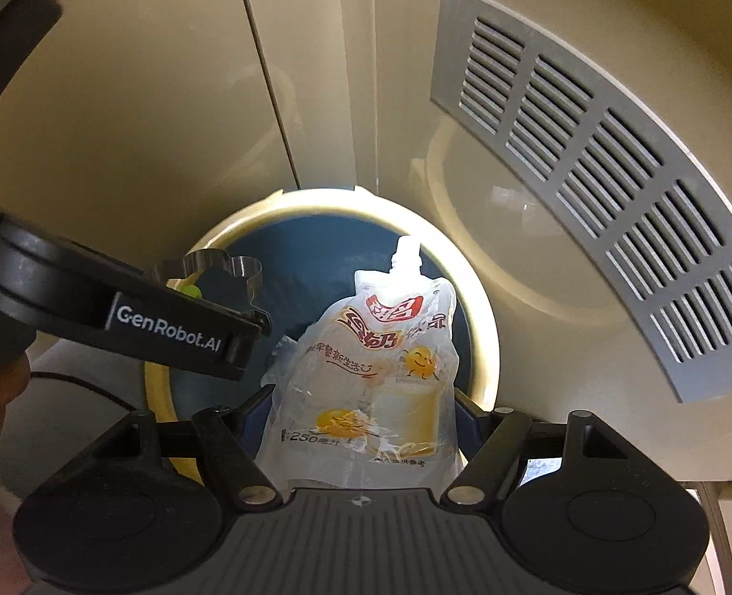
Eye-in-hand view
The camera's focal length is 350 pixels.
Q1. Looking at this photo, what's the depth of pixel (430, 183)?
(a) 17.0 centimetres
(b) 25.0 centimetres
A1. b

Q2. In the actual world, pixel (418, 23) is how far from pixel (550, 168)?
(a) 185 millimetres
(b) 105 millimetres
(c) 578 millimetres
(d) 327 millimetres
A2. b

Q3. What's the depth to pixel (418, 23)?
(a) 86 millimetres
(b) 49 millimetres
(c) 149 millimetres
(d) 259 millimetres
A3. c

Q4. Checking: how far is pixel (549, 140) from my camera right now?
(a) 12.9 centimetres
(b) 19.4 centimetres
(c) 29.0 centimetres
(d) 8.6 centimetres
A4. a

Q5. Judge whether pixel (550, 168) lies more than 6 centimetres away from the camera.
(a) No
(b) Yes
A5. b

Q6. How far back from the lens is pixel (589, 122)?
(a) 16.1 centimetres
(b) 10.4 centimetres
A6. b

